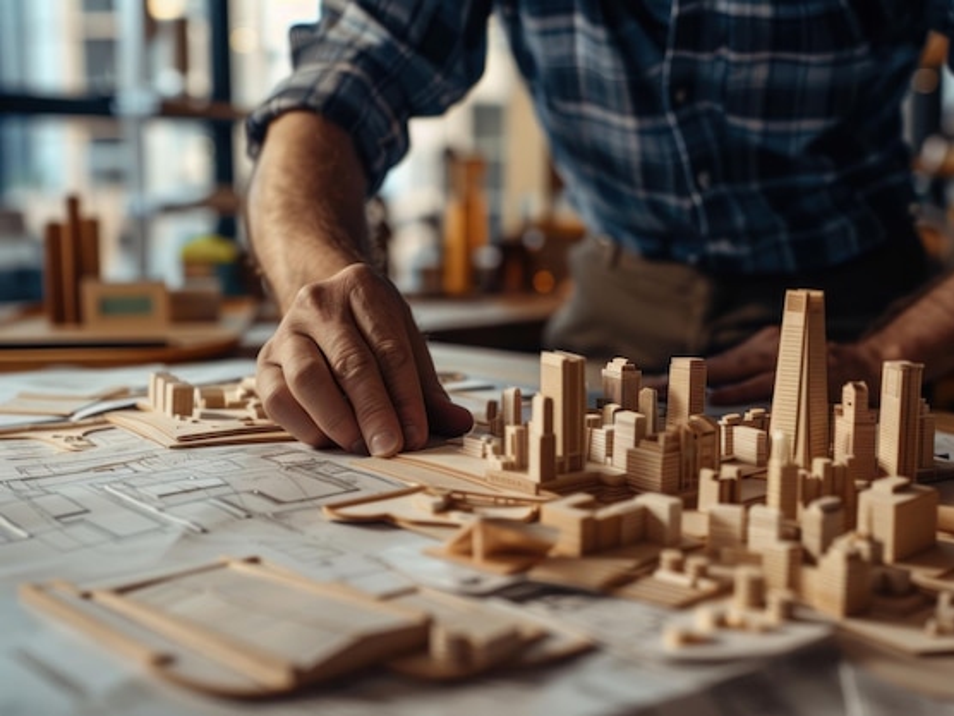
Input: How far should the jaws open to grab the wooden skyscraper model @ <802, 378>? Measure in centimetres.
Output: 3.6 cm or so.
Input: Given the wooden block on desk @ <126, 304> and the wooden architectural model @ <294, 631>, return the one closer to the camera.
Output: Looks like the wooden architectural model.
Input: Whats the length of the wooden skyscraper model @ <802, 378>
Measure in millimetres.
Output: Estimated 124 mm.
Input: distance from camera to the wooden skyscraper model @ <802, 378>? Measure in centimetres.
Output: It's about 123.4 cm away.
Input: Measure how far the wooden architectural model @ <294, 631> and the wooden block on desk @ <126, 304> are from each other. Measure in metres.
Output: About 1.081 m apart.
